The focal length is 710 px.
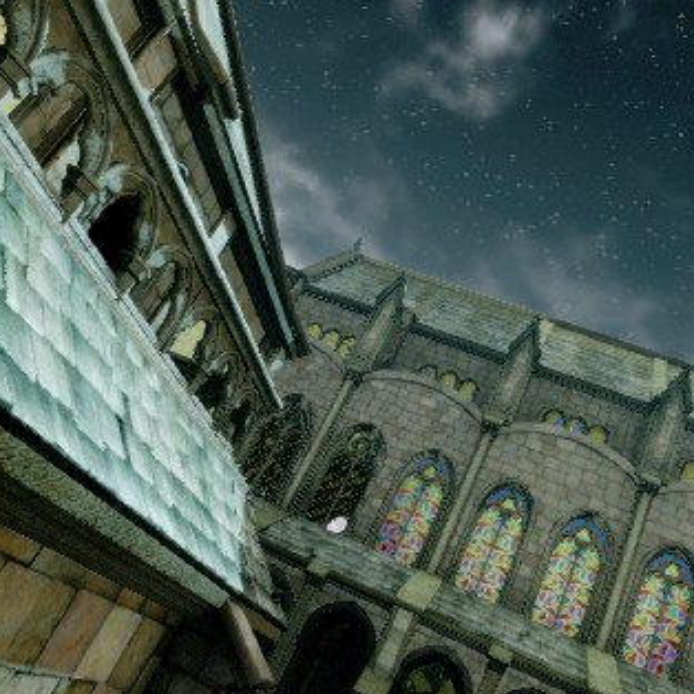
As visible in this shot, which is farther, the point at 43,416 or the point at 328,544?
the point at 328,544

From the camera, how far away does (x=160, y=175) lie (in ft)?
19.6

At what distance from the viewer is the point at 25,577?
4566mm

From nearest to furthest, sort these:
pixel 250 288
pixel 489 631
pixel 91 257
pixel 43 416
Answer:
pixel 43 416, pixel 91 257, pixel 250 288, pixel 489 631

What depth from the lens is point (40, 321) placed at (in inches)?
168

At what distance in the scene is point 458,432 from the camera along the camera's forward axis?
89.2ft

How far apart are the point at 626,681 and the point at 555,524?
572cm

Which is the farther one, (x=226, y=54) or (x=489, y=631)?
(x=489, y=631)

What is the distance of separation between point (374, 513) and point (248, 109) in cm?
1564

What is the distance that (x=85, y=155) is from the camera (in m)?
5.22

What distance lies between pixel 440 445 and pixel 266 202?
567 inches

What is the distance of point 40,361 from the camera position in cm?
407

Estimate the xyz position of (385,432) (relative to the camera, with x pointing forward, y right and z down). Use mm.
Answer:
(27523, 1554, 3399)

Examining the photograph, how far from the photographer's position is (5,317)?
149 inches

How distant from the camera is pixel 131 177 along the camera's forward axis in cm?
573

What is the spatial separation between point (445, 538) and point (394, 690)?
5314 millimetres

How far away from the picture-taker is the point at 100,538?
186 inches

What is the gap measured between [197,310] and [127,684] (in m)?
3.60

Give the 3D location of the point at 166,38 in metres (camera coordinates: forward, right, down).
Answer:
(8.88, -2.17, -3.71)

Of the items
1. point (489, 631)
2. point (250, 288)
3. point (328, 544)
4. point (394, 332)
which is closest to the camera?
point (250, 288)

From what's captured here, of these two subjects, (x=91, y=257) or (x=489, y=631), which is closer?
(x=91, y=257)

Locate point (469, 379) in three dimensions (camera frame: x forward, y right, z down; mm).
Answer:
(32018, 5638, 1538)

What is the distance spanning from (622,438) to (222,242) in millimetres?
23578
